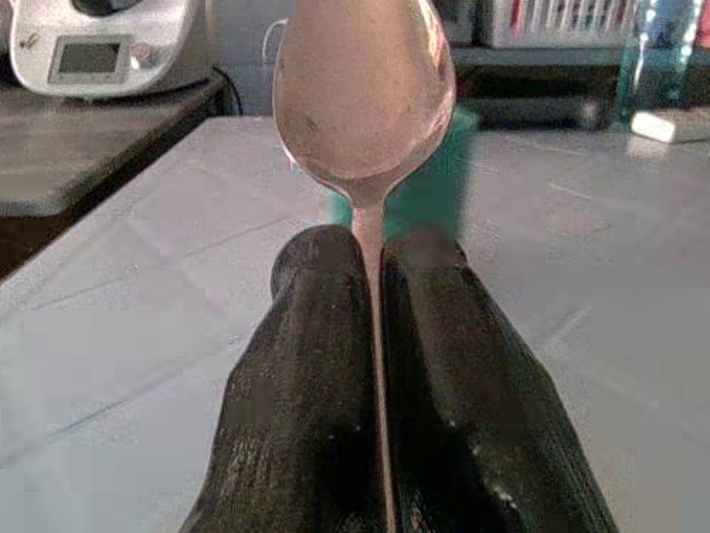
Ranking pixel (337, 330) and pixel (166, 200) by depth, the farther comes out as pixel (166, 200).
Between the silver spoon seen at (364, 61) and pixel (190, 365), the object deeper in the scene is pixel (190, 365).
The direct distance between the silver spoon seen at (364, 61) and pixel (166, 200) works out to 374 mm.
